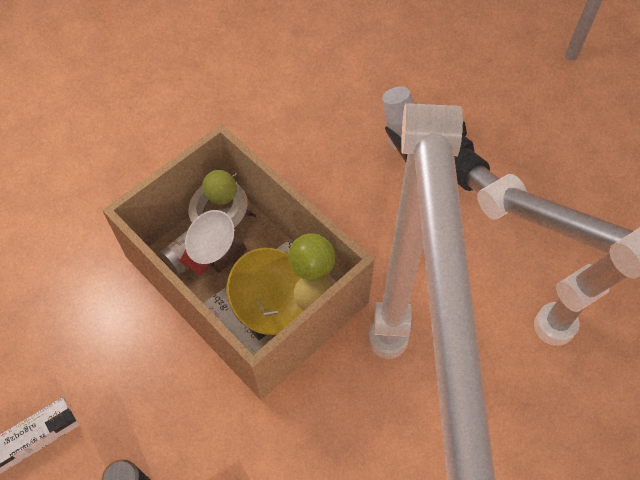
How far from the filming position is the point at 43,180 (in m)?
1.442

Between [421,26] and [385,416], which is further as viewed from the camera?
[421,26]

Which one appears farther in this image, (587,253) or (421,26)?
(421,26)

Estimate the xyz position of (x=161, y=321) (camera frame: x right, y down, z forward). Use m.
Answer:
(-0.283, 0.146, 1.295)

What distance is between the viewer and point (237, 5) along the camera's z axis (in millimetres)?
1675

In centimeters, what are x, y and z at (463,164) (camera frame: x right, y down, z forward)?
(24.2, -12.7, 122.0)

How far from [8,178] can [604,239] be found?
1114 millimetres

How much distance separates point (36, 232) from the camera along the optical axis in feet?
4.543

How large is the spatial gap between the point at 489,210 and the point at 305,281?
32.3cm

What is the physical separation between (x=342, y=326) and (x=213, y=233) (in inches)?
11.04

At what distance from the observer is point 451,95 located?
5.060ft

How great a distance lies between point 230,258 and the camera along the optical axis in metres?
1.323

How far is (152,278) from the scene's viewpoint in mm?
1273

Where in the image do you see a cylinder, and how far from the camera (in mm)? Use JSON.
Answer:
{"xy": [231, 256], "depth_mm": 1323}

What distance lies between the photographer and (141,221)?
1.291 m

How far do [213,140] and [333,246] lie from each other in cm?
29.0

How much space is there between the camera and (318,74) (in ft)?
5.160

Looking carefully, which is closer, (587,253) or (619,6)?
(587,253)
